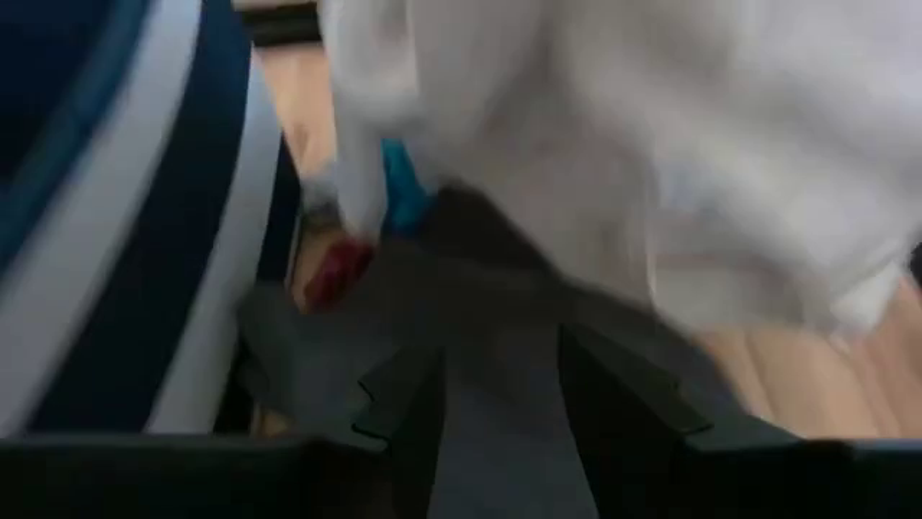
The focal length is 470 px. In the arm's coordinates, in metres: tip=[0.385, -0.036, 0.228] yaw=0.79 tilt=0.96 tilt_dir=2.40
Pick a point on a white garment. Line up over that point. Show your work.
White garment: pixel (683, 134)
Where the gripper would land: (502, 486)
Gap right in the picture ≈ 0.056 m
Gap up in the picture ≈ 0.066 m
Picture right, in the arm's axes = (cos(yaw), sin(yaw)) = (cos(0.79), sin(0.79)) = (0.704, 0.710)
Picture up, in the arm's axes = (-sin(yaw), cos(yaw)) = (-0.710, 0.704)
Move = gap right × picture right + gap up × picture up = 0.056 × (0.704, 0.710) + 0.066 × (-0.710, 0.704) = (-0.007, 0.086) m
Target = tip + move = (0.385, -0.036) + (-0.007, 0.086) = (0.378, 0.050) m
Distance to move = √((-0.007)² + 0.086²) = 0.086 m
Lined up to begin with (within 0.02 m)? 0.086 ≥ 0.02, so no
